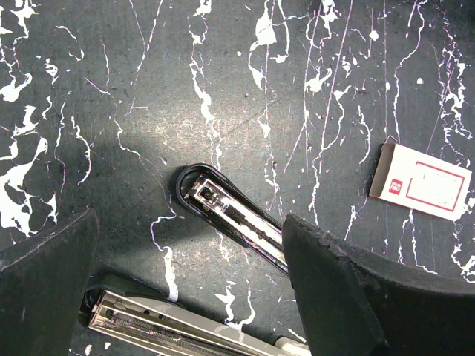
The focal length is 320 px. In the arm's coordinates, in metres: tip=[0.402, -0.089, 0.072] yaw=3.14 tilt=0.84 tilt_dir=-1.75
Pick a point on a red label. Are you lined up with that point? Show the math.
Red label: at (395, 185)
Where the gripper would land if it went straight down: (171, 204)
Error right in the image ≈ 0.154 m
Error up in the image ≈ 0.011 m
Image right, in the arm's axes = (cos(yaw), sin(yaw)) = (cos(3.14), sin(3.14)) = (-1.000, 0.002)
Image up, in the arm's axes = (-sin(yaw), cos(yaw)) = (-0.002, -1.000)
Move = error right × image right + error up × image up = 0.154 × (-1.000, 0.002) + 0.011 × (-0.002, -1.000) = (-0.154, -0.011) m
New position = tip + move = (0.402, -0.089) + (-0.154, -0.011) = (0.248, -0.100) m
Length of the move = √((-0.154)² + (-0.011)²) = 0.154 m
Lined up (within 0.02 m)? 0.154 ≥ 0.02, so no
